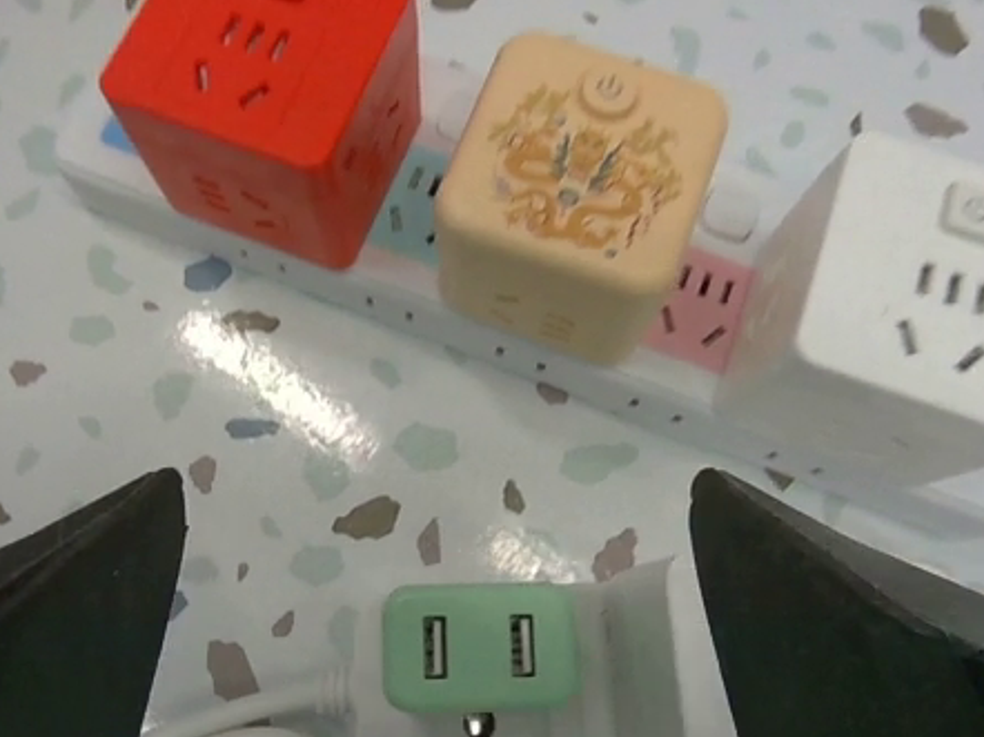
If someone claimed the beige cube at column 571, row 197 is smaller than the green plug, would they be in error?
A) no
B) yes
B) yes
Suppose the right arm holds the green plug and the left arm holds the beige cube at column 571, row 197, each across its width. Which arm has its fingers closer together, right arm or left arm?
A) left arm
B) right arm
B) right arm
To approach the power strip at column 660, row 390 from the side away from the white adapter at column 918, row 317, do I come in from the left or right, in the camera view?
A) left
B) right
A) left
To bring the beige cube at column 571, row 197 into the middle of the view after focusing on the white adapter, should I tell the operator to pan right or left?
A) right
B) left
B) left
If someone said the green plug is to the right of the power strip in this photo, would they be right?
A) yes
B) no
B) no
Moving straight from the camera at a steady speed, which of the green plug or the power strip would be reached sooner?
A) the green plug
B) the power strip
A) the green plug
